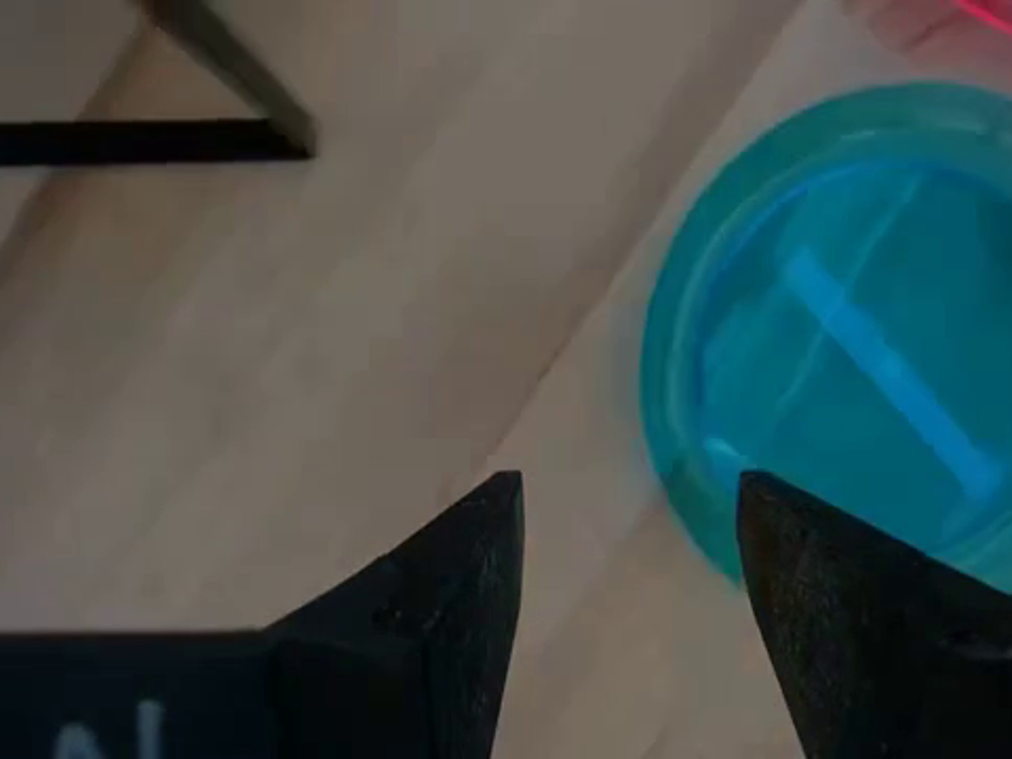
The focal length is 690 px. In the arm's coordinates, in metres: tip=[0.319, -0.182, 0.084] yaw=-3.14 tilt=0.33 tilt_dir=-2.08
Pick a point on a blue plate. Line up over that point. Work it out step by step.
Blue plate: pixel (907, 334)
Going straight down, the gripper lands at: (559, 433)
Error right in the image ≈ 0.106 m
Error up in the image ≈ 0.029 m
Image right, in the arm's axes = (cos(yaw), sin(yaw)) = (cos(-3.14), sin(-3.14)) = (-1.000, -0.002)
Image up, in the arm's axes = (-sin(yaw), cos(yaw)) = (0.002, -1.000)
Move = error right × image right + error up × image up = 0.106 × (-1.000, -0.002) + 0.029 × (0.002, -1.000) = (-0.106, -0.029) m
New position = tip + move = (0.319, -0.182) + (-0.106, -0.029) = (0.213, -0.211) m
Length of the move = √((-0.106)² + (-0.029)²) = 0.110 m
Lined up before moving (within 0.02 m)? 0.110 ≥ 0.02, so no
